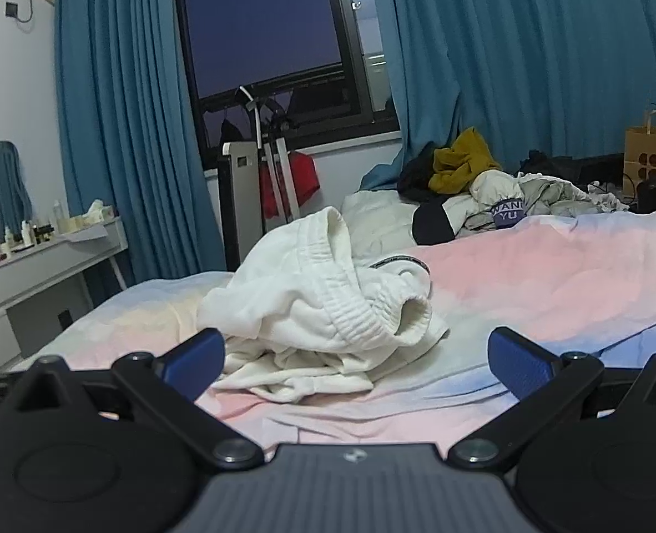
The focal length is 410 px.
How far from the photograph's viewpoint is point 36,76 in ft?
5.646

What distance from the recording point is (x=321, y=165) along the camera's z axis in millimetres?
1839

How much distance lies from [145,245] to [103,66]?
1015 mm

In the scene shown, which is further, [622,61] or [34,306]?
[34,306]

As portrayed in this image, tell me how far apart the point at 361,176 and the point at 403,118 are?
1.152ft

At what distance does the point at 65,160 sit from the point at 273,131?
1.381 meters

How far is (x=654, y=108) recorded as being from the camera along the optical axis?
1358 millimetres

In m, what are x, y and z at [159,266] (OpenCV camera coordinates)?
(-0.891, 0.011, 2.068)

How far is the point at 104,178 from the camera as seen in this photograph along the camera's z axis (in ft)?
6.516

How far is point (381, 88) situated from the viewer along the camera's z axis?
72.11 inches

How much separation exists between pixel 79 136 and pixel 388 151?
169.7 centimetres

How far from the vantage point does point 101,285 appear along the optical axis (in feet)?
6.949

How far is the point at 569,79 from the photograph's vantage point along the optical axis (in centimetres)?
142.8

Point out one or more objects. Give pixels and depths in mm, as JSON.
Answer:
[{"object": "ribbed elastic waistband", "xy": [356, 317], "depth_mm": 415}]

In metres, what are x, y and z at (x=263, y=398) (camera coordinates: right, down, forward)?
(-0.073, 0.148, 0.445)

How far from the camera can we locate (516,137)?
156.7 cm

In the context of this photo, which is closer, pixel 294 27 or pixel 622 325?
pixel 622 325

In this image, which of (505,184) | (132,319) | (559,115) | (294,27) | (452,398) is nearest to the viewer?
(452,398)
